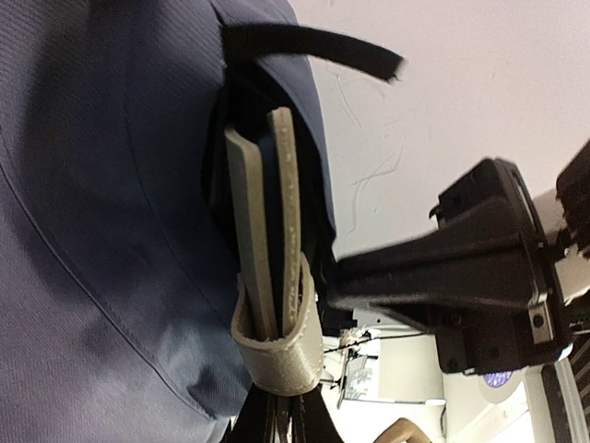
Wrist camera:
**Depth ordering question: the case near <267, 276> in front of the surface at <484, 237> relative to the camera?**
yep

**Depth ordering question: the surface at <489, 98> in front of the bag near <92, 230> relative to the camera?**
nope

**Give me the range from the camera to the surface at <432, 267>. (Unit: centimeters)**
10.4

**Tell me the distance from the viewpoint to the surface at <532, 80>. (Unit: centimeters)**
39.5

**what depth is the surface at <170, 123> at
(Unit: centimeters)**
8.1

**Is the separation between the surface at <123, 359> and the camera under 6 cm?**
nope

